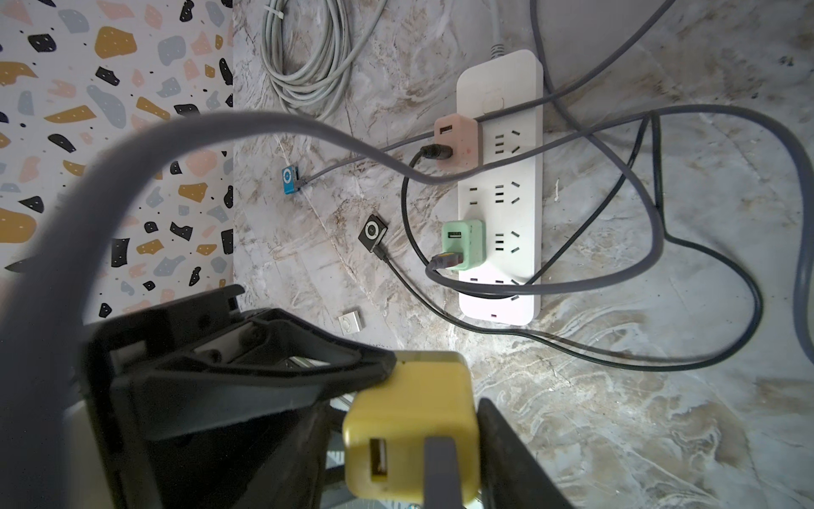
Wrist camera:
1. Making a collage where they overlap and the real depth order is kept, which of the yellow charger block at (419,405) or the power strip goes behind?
the power strip
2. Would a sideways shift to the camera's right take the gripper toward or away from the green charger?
toward
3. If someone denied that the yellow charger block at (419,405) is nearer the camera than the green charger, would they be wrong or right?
wrong
